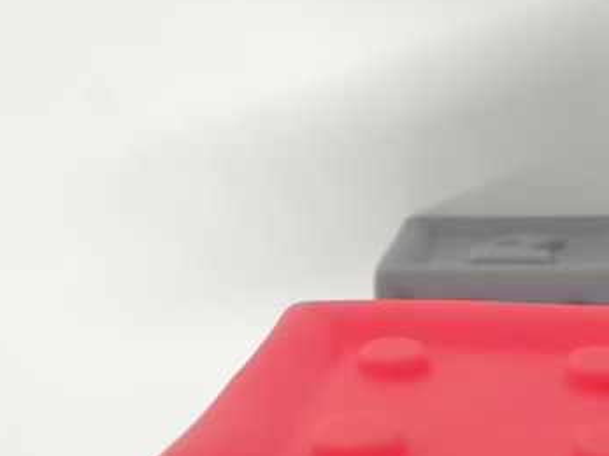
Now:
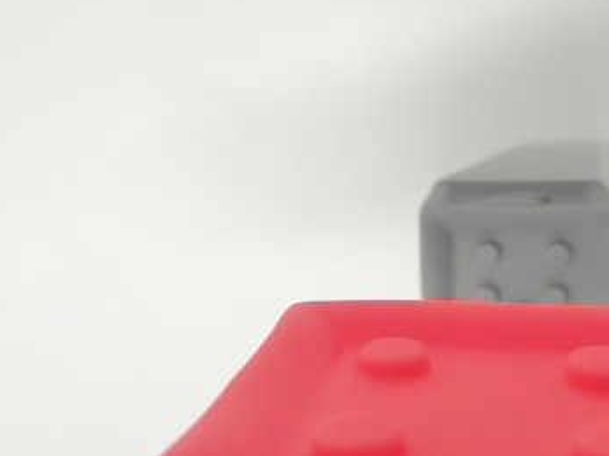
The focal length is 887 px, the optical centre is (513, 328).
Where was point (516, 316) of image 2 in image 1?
moved
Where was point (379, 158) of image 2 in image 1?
[331, 187]
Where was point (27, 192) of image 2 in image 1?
out of view
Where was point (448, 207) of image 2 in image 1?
[410, 265]
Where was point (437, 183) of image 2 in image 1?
[408, 220]
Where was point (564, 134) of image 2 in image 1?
[581, 154]
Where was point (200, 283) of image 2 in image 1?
[94, 353]
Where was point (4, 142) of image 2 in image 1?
out of view
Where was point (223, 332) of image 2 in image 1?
[127, 416]
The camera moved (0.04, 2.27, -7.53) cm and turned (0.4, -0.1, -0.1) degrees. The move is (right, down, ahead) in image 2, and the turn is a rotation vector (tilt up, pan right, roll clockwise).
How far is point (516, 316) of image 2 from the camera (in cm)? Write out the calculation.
Match in image 1: it moved, so can't triangulate
Depth by eye ≈ 10.3 cm
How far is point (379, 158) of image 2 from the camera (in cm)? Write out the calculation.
Match in image 1: (331, 187)
Lens distortion: small
With the camera's turn undone = (331, 187) rotated by (-0.4, 0.1, 0.1) degrees = (333, 193)
Shift in x = 333 - 379 = -46 px
Pixels from centre = 333 - 513 = -180 px
Depth = (focal length * move right - pixels from centre * move ahead) / shift = (887 * 0.04 - (-180) * (-7.53)) / (-46) = (35.48 - 1355.4) / (-46) = -1319.92 / (-46) = 28.7 cm
